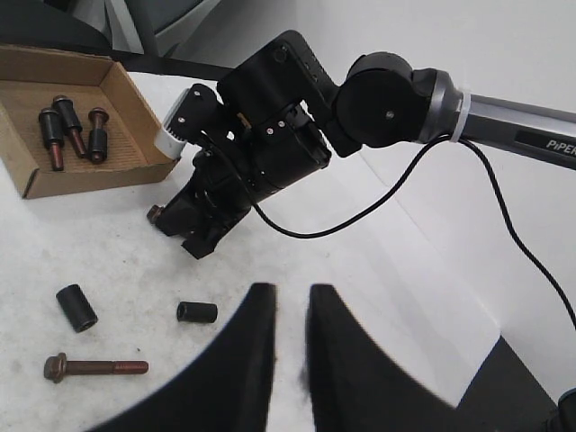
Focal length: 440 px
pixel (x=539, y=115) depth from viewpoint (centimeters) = 34.9
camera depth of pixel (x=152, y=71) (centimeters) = 63.2
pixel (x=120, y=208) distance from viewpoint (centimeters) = 44.5
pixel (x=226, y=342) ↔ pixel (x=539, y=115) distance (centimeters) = 34.7
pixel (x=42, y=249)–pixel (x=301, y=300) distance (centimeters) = 27.5
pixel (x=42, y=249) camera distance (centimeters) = 37.0
